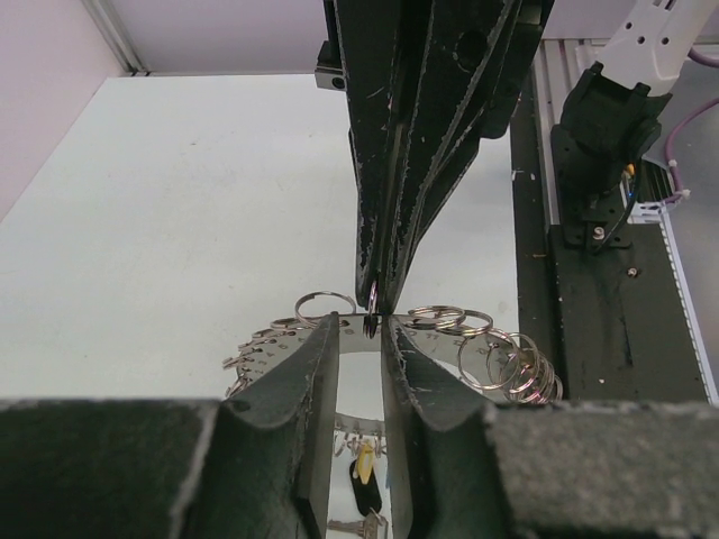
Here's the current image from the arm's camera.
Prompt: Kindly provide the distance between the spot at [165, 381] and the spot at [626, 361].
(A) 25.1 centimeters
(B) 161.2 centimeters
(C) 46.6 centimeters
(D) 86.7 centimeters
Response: C

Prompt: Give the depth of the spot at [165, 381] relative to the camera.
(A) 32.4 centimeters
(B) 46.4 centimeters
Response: B

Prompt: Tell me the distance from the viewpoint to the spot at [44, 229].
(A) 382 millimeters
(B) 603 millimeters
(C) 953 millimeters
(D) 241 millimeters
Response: B

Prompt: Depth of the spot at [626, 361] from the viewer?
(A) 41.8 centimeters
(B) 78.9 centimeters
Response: A

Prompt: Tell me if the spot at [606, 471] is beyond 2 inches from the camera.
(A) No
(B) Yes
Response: A

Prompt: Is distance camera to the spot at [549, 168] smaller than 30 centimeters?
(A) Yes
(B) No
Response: B

